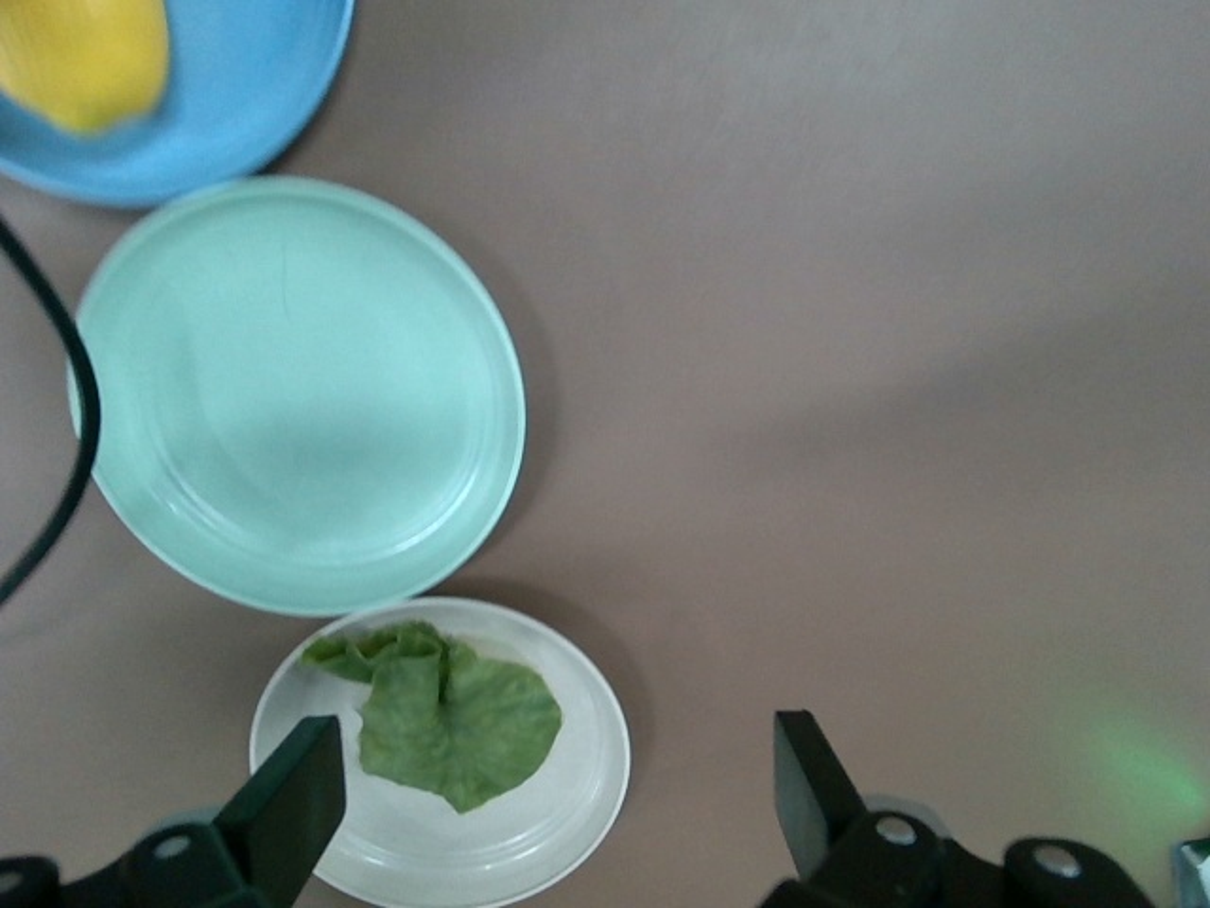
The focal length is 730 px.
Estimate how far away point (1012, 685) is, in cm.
41.9
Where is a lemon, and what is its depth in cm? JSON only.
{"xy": [86, 57], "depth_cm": 28.3}
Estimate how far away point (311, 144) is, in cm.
31.5
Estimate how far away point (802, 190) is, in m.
0.334
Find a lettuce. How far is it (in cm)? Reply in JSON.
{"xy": [439, 710], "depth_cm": 37.8}
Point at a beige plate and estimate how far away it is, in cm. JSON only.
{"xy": [570, 795], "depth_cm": 40.7}
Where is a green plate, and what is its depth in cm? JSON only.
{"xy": [301, 398], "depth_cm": 34.1}
